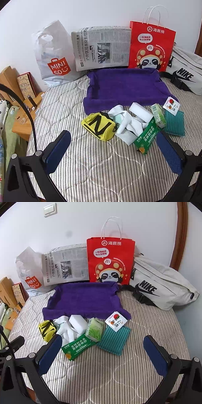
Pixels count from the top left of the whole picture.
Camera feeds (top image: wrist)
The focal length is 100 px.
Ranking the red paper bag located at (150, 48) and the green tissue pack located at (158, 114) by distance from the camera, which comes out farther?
I think the red paper bag.
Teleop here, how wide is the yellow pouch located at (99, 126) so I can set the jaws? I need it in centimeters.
Approximately 10.6 cm.
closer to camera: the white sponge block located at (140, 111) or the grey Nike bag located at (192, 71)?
That's the white sponge block.
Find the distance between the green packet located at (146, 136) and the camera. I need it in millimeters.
287 mm, roughly.
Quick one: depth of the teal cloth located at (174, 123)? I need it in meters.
Depth: 0.319 m.
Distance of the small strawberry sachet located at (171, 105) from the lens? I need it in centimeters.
35.5 cm from the camera.
